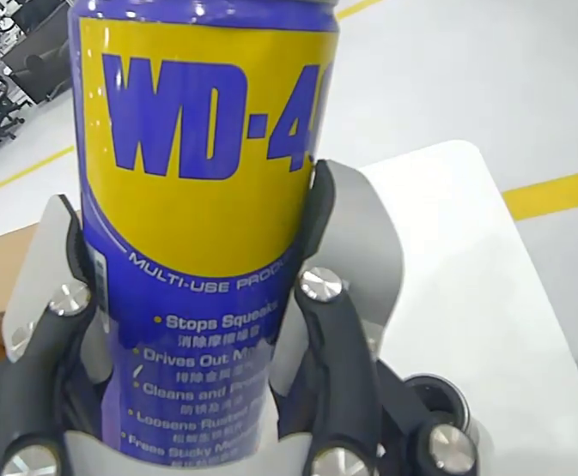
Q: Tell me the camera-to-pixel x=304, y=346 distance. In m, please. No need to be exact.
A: 0.09
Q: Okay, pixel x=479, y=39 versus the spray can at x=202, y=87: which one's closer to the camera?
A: spray can at x=202, y=87
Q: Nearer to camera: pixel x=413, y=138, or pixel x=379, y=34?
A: pixel x=413, y=138
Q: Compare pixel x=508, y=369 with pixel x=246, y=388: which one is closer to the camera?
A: pixel x=246, y=388
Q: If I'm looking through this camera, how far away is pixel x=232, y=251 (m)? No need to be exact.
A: 0.09
